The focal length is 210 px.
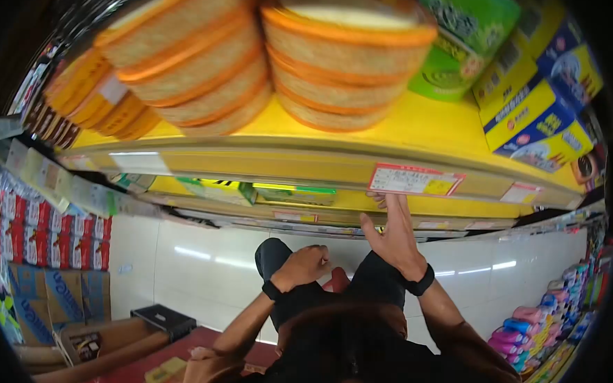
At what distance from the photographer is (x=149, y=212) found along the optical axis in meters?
0.45

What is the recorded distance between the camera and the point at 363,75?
0.313 feet

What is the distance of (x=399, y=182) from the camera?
0.18 meters

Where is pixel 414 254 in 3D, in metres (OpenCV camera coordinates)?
(0.179, 0.103, 0.309)

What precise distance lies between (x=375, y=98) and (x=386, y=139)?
5.0 centimetres

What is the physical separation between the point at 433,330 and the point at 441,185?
1.052 feet

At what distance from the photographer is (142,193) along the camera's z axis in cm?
44.0

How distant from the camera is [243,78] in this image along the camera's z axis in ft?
0.40

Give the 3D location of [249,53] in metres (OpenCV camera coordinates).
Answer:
(-0.034, -0.084, 0.107)

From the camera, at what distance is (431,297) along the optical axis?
0.29m

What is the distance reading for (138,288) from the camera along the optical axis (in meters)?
0.95

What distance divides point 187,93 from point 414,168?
0.18 metres

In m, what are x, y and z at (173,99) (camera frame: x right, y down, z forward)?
(-0.079, -0.055, 0.101)

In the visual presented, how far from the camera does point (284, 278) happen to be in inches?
15.35

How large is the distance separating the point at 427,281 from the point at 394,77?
13.14 inches

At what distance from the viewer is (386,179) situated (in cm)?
17.8
